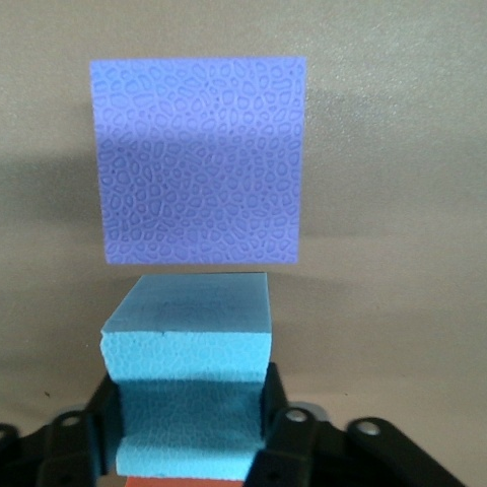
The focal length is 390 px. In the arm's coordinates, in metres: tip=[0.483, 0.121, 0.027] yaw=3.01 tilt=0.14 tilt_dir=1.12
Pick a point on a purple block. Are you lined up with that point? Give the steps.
Purple block: at (199, 136)
Where the gripper would land: (194, 388)
Gap right in the picture: about 0.007 m
Gap up in the picture: about 0.100 m
Picture right, in the arm's axes = (cos(yaw), sin(yaw)) = (cos(3.01), sin(3.01)) = (-0.991, 0.131)
Picture up, in the arm's axes = (-sin(yaw), cos(yaw)) = (-0.131, -0.991)
Move = gap right * picture right + gap up * picture up = 0.007 * (-0.991, 0.131) + 0.100 * (-0.131, -0.991) = (-0.020, -0.098) m
Goal = tip + move = (0.483, 0.121) + (-0.020, -0.098) = (0.463, 0.023) m
Length of the move = sqrt((-0.020)^2 + (-0.098)^2) = 0.100 m
Lined up (within 0.02 m)? 0.100 >= 0.02, so no
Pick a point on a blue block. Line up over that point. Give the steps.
Blue block: at (188, 340)
Where the gripper would land: (194, 388)
Gap right in the picture: about 0.001 m
Gap up in the picture: about 0.035 m
Picture right, in the arm's axes = (cos(yaw), sin(yaw)) = (cos(3.01), sin(3.01)) = (-0.991, 0.131)
Picture up, in the arm's axes = (-sin(yaw), cos(yaw)) = (-0.131, -0.991)
Move = gap right * picture right + gap up * picture up = 0.001 * (-0.991, 0.131) + 0.035 * (-0.131, -0.991) = (-0.006, -0.035) m
Goal = tip + move = (0.483, 0.121) + (-0.006, -0.035) = (0.477, 0.086) m
Length of the move = sqrt((-0.006)^2 + (-0.035)^2) = 0.036 m
Lined up to begin with (within 0.02 m)? 0.036 >= 0.02, so no
